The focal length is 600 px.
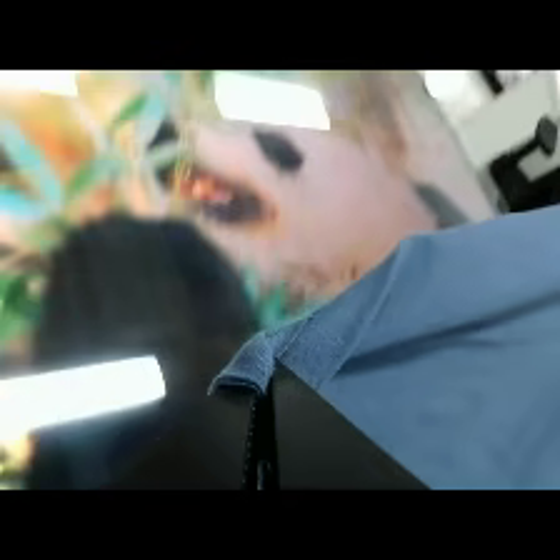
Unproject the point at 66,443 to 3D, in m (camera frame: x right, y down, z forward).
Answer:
(-0.159, 0.126, 0.489)

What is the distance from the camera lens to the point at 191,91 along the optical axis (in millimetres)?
758

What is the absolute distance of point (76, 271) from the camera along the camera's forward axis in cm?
55.8

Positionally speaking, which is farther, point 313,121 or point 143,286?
point 313,121

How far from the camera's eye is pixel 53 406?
0.49 metres

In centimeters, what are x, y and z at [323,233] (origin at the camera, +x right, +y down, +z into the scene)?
(8.4, -7.5, 80.8)

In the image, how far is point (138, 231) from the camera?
0.62m

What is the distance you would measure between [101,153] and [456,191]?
70.5cm

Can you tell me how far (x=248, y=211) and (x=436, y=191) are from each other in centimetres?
45.8

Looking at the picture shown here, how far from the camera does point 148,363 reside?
56.6 cm

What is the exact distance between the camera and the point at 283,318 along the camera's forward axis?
2.295 feet

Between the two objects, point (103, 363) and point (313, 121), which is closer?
point (103, 363)

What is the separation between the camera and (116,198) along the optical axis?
2.035ft

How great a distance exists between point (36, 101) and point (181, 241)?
20.3 centimetres

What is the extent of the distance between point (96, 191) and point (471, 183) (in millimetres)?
793

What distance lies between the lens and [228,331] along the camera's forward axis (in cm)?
64.1

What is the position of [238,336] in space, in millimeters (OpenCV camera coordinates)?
(-24, 50, 647)

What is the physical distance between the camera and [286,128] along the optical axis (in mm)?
854

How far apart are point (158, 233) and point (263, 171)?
210 mm

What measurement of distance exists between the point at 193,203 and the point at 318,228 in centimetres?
19.7

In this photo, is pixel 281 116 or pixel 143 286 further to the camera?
pixel 281 116
